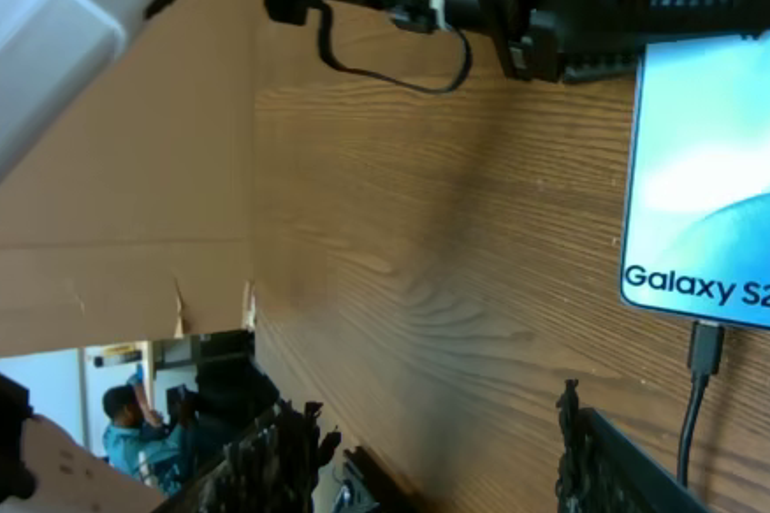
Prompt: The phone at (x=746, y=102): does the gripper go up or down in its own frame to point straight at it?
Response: To aim directly at the phone at (x=746, y=102), the end effector must shift, in its own frame, up.

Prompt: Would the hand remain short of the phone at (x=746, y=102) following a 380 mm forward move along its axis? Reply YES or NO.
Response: NO

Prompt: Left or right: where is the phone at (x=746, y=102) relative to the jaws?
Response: Compared with the jaws, the phone at (x=746, y=102) is off to the right.

